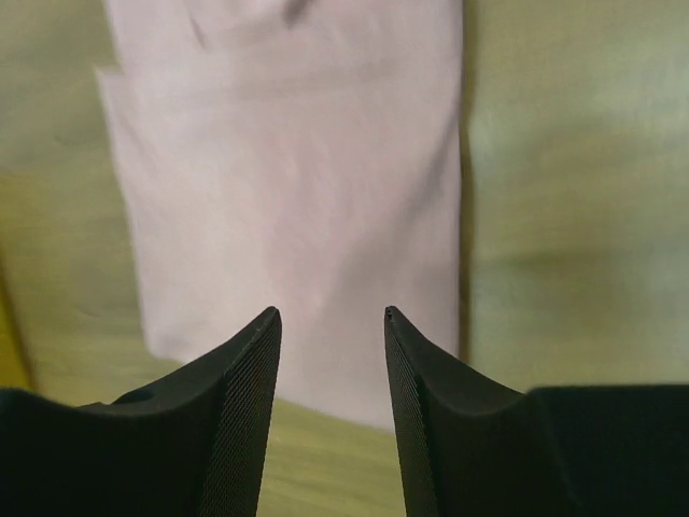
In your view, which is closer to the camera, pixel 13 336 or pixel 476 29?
pixel 476 29

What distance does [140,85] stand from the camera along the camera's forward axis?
284 mm

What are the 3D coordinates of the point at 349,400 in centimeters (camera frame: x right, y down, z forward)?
(0.1, 8.6, 26.1)

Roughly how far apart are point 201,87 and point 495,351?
0.227 m

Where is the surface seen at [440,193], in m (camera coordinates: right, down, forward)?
(0.045, -0.032, 0.202)

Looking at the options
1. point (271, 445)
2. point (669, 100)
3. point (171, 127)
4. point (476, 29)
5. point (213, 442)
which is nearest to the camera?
point (213, 442)

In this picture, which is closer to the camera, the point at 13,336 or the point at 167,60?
the point at 167,60

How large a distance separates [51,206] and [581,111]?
16.57 inches

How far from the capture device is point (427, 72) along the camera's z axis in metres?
0.191

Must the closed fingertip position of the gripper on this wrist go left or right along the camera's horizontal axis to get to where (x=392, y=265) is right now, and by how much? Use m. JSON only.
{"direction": "right", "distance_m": 0.030}

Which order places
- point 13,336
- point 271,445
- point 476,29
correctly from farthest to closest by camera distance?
point 13,336 > point 271,445 > point 476,29

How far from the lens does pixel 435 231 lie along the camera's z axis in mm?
208

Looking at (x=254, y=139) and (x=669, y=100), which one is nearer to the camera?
(x=669, y=100)

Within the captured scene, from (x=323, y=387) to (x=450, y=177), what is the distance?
0.153 metres

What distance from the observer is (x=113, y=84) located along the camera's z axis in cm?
29.8

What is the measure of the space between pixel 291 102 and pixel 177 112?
92 mm

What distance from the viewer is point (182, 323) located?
321mm

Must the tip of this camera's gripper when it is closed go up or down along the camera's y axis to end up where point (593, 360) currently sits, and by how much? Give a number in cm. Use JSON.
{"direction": "down", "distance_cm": 2.5}

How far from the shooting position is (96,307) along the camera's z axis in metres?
0.382

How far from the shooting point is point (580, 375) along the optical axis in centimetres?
19.0

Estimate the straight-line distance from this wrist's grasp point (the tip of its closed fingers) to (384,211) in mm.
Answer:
86

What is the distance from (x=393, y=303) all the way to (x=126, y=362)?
11.00 inches

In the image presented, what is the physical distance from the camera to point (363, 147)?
216 millimetres

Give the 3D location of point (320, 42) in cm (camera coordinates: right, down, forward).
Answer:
(-1.4, -11.1, 21.3)

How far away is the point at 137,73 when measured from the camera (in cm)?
28.3

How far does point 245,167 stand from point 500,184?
0.148 meters

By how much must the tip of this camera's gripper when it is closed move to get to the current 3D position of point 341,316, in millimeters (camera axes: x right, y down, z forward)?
(3, 13, 99)
